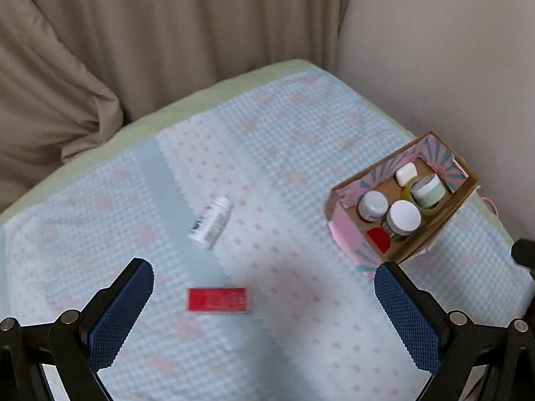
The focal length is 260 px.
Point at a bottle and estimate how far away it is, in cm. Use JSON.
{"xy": [209, 227], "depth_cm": 48.0}
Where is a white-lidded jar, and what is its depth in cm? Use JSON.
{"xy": [372, 206], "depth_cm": 46.9}
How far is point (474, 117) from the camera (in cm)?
55.7
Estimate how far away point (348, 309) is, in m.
0.418
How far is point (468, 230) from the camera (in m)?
0.465
